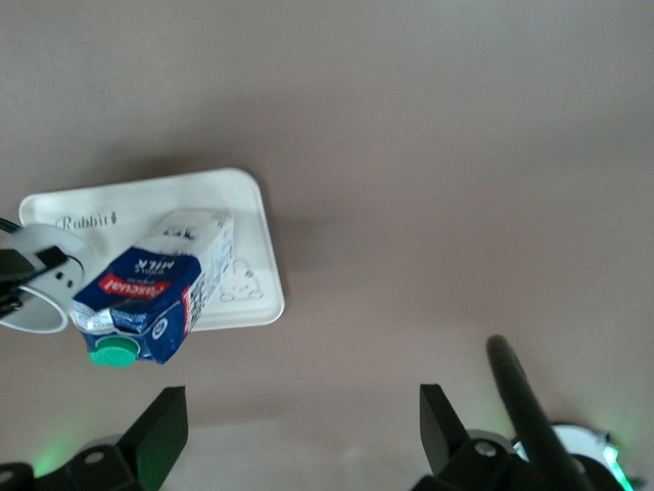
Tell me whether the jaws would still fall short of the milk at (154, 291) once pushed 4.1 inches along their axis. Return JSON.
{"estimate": true}
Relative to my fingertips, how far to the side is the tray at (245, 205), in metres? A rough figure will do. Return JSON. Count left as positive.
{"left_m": 0.09}
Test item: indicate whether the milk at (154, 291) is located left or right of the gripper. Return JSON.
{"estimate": "left"}
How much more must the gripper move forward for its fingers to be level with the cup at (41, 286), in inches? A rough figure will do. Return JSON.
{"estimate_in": 8}
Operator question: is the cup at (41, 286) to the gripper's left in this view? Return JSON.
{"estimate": true}
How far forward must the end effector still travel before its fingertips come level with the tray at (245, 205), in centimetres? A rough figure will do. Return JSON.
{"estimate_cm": 32}
